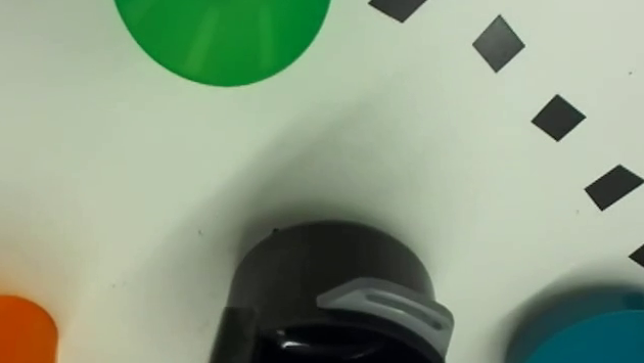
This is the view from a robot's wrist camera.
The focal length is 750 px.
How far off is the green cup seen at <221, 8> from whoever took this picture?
Roughly 26.0 cm
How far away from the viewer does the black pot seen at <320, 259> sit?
Roughly 34.1 cm
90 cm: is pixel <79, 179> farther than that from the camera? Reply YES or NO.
NO
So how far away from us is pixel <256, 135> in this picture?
Roughly 36.7 cm
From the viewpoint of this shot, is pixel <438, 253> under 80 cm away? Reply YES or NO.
YES
